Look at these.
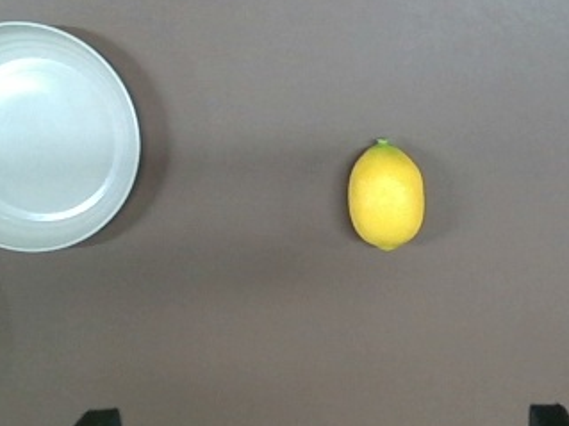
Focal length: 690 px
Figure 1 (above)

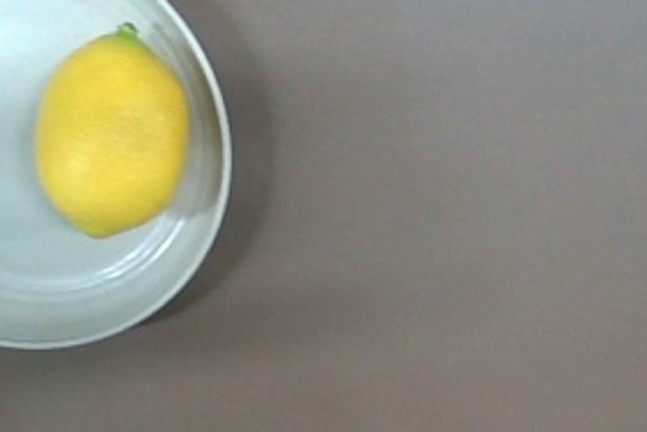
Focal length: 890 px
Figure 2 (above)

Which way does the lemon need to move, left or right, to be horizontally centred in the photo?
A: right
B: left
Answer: A
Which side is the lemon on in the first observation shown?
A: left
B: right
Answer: B
